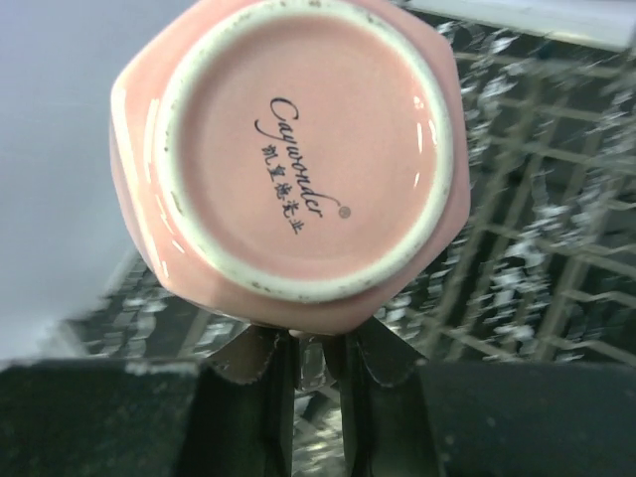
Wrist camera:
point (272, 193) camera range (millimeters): 79
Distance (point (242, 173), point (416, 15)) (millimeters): 563
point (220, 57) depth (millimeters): 74
